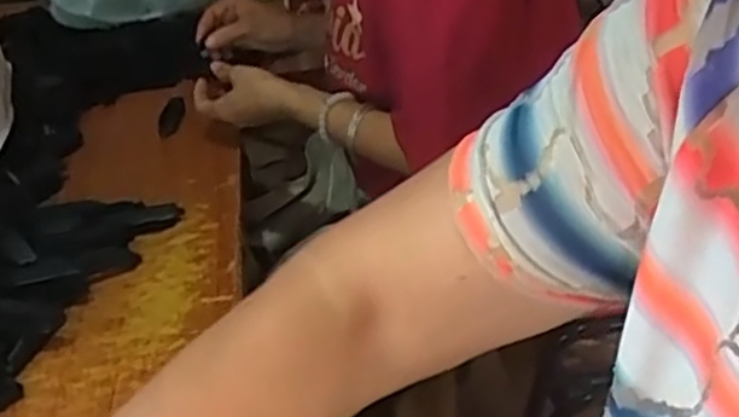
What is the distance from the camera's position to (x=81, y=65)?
1132mm

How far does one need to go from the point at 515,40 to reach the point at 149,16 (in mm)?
643

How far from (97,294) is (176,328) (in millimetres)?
90

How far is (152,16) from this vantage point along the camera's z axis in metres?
1.133

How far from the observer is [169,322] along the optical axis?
631mm

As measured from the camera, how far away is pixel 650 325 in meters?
0.266

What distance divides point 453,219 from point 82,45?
1000 millimetres

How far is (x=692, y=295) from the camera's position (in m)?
0.255

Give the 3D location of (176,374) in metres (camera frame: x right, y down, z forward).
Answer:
(-0.082, 0.071, 0.345)

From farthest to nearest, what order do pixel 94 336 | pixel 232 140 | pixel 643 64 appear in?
1. pixel 232 140
2. pixel 94 336
3. pixel 643 64

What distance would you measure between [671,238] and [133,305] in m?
0.497

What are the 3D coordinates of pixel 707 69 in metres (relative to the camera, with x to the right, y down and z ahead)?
(0.100, -0.041, 0.235)

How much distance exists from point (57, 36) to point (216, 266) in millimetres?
655

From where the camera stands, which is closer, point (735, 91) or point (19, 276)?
point (735, 91)

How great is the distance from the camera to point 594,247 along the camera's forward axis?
0.293 metres

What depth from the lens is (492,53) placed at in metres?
0.662

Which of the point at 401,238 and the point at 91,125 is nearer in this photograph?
the point at 401,238

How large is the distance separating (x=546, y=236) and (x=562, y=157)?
0.100 feet

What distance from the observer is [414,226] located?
1.106ft

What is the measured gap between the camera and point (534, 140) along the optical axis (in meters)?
0.294

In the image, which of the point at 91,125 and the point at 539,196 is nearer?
the point at 539,196

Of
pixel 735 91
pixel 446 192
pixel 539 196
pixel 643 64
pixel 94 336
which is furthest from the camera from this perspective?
pixel 94 336

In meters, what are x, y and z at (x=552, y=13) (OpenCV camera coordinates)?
(0.157, -0.166, 0.685)
